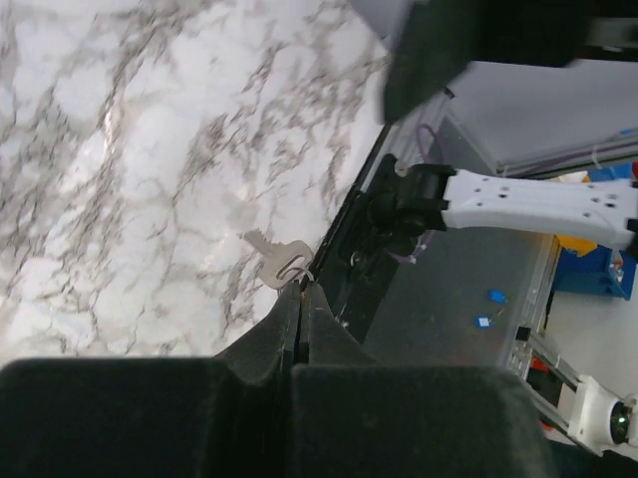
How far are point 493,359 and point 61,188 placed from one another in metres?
0.789

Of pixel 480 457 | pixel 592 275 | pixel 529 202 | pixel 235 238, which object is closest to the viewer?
pixel 480 457

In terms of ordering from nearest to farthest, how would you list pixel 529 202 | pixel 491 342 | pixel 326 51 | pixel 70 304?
pixel 70 304 → pixel 529 202 → pixel 326 51 → pixel 491 342

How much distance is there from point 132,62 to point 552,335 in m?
2.581

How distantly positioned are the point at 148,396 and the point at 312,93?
587 mm

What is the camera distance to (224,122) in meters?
0.492

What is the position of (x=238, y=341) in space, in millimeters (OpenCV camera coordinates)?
(-19, 23, 90)

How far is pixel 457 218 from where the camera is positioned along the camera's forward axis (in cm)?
47.7

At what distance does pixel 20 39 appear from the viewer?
377 mm

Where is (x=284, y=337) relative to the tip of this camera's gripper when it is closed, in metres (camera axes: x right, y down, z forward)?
(-0.002, 0.003, -0.056)

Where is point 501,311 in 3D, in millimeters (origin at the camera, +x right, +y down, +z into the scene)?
(378, 142, 814)

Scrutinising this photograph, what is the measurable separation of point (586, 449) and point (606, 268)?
4.559ft

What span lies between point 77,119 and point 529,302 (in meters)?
0.905

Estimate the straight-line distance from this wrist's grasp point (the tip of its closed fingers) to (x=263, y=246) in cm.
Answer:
37.2

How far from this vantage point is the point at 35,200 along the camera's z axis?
1.236ft

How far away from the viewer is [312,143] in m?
0.567

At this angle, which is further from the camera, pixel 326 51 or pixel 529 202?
pixel 326 51

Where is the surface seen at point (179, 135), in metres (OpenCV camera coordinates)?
(-0.167, -0.128, 0.459)

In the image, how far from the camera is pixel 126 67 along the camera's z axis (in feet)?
1.406

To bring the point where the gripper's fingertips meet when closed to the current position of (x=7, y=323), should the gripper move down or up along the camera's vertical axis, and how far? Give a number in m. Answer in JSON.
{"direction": "down", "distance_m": 0.056}

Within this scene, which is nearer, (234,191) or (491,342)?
(234,191)

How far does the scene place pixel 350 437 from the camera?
3.0cm

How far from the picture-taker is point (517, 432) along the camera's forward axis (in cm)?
3.0

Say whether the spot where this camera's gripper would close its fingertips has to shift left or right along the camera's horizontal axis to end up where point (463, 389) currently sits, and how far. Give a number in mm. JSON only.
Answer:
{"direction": "right", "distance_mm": 18}

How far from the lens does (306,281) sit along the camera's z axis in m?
0.548

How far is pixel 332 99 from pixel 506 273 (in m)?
0.532

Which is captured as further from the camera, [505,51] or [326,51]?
[326,51]
